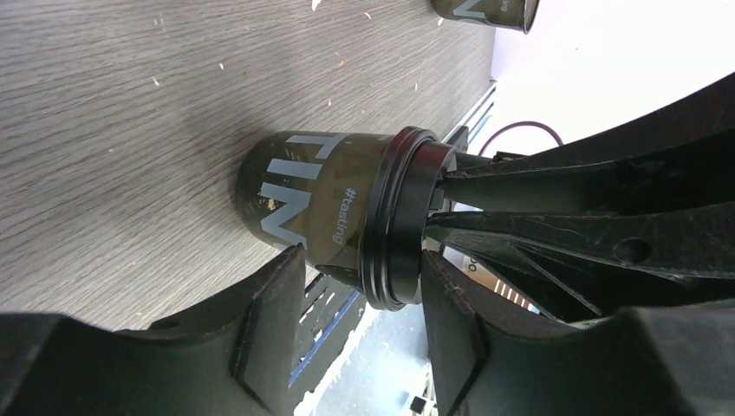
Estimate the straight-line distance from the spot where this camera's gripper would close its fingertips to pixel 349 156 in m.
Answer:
0.046

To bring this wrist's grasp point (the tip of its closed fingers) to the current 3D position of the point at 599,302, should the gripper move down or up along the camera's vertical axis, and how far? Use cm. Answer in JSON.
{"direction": "down", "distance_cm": 1.9}

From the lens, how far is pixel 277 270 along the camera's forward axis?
0.370 feet

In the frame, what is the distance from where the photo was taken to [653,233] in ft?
0.377

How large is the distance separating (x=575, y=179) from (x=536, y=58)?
632 millimetres

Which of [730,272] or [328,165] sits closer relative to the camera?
[730,272]

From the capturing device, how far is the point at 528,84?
70.6cm

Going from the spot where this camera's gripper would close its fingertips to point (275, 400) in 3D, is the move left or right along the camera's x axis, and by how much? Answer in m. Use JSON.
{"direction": "left", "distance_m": 0.022}

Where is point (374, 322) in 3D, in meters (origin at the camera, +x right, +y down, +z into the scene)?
(0.009, 0.132, 0.439)

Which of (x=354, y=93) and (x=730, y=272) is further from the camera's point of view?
(x=354, y=93)

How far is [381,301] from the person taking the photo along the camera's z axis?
0.160 metres

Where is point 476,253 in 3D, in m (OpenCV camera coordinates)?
(0.049, 0.020, 0.170)

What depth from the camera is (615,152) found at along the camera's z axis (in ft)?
0.445

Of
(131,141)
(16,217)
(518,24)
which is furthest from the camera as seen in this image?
(518,24)

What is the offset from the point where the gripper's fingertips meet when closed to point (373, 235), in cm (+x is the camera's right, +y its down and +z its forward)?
(0.5, -0.8, -0.2)

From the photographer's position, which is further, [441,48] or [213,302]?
[441,48]

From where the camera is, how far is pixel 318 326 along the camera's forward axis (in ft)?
1.066

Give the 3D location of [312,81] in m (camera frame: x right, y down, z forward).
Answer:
(-0.035, -0.083, 0.239)

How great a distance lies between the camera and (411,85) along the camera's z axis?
38.0 centimetres

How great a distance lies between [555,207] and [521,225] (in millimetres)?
32

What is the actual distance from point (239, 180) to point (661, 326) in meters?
0.194

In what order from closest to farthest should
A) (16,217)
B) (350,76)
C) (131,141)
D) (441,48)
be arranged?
(16,217) < (131,141) < (350,76) < (441,48)

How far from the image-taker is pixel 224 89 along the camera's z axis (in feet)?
0.596

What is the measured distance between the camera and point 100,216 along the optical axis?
0.144 metres

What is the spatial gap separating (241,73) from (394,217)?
111 mm

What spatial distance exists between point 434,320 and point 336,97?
0.198m

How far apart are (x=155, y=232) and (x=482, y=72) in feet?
1.954
